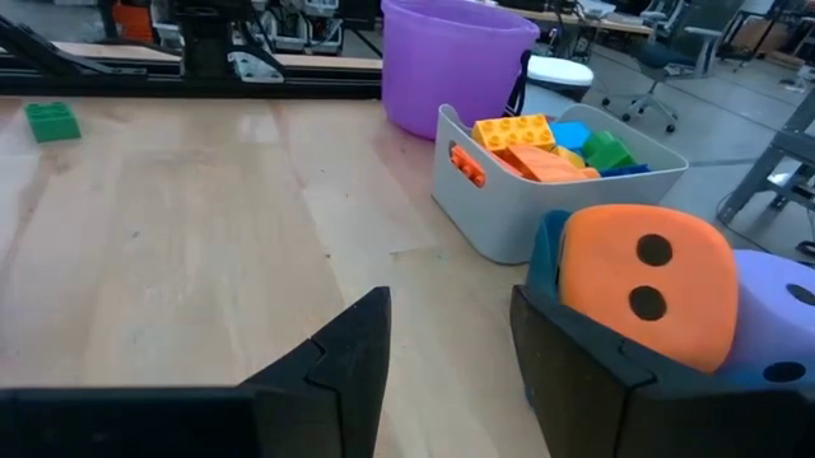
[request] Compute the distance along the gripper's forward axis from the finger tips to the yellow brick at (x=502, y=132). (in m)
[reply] ~0.259 metres
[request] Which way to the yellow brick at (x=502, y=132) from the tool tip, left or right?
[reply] Right
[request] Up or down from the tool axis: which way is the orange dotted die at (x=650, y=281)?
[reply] Down
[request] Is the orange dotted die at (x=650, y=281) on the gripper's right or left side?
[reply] Right
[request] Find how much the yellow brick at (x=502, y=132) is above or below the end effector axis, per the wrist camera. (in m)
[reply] Up by 0.011 metres
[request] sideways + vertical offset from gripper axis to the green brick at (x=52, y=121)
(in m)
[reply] Left by 0.321 metres and up by 0.020 metres
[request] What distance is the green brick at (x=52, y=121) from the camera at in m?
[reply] ~0.355 metres
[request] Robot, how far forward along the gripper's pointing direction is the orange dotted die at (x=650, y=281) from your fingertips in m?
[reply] ~0.084 metres
